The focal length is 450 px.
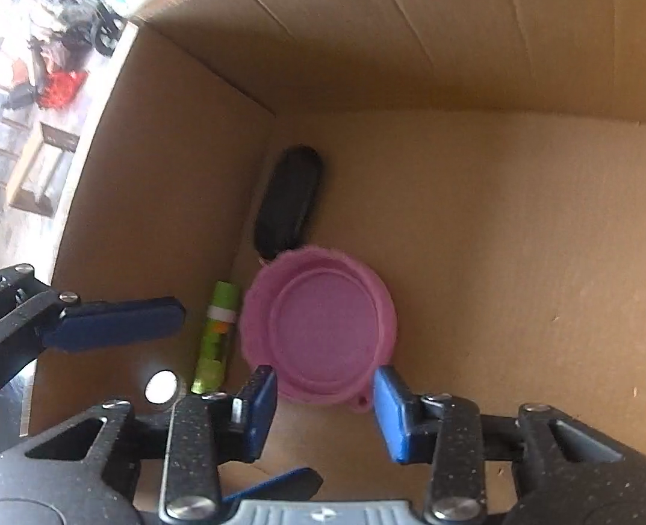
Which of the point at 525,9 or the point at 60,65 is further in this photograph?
the point at 60,65

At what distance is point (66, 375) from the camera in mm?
187

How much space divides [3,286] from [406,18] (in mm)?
202

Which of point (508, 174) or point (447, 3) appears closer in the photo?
point (447, 3)

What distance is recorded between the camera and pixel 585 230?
181 millimetres

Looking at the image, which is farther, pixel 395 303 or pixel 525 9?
pixel 395 303

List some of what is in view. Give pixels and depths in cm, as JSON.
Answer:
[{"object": "green tube", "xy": [217, 337], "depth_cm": 25.9}, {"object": "black case", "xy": [289, 201], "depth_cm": 25.8}, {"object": "cardboard box", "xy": [589, 265], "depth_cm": 17.8}, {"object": "pink bowl", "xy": [318, 325], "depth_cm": 23.3}]

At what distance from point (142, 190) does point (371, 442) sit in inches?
6.84

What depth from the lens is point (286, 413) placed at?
246 millimetres

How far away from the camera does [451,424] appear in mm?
82

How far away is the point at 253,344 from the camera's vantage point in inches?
9.18

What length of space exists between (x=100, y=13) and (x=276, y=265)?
5.198 feet

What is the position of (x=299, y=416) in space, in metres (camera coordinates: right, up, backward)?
(-0.013, -0.086, -0.242)

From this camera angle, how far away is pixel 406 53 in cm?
18.5

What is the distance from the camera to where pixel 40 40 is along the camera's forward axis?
4.157ft

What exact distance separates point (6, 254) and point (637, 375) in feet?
7.38

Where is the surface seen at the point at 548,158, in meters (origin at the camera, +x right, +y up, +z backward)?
(0.108, 0.051, -0.195)

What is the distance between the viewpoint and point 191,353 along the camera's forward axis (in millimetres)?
262
